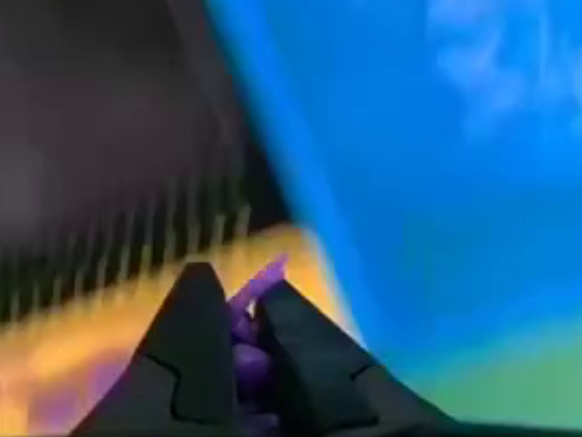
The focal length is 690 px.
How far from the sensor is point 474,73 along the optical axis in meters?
0.197

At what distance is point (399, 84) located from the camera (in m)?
0.198

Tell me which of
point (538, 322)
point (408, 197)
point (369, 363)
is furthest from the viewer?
point (408, 197)

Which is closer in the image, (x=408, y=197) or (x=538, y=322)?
(x=538, y=322)

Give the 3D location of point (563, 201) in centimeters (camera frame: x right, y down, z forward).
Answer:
(7.2, -0.5, 20.2)

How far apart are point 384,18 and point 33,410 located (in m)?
0.139

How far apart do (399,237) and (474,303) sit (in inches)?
1.41

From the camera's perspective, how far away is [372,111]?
0.200 meters

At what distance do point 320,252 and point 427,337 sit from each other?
34 mm

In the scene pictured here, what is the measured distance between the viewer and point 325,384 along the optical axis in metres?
0.072

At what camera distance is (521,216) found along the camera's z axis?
0.201 metres

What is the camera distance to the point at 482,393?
0.778 ft

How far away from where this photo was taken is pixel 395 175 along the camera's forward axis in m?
0.207

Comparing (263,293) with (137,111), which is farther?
(137,111)

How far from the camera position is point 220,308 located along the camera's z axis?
9.1cm

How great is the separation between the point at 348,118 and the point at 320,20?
28 millimetres

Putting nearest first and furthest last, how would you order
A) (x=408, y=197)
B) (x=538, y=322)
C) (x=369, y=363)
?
(x=369, y=363) → (x=538, y=322) → (x=408, y=197)

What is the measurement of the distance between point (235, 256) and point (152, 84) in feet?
0.196

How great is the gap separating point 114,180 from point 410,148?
0.284 feet

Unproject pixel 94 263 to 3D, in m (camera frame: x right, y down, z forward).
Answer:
(-0.055, 0.013, 0.189)

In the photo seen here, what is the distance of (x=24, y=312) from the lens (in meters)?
0.183

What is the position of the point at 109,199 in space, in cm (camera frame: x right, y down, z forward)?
(-5.5, -0.6, 20.6)
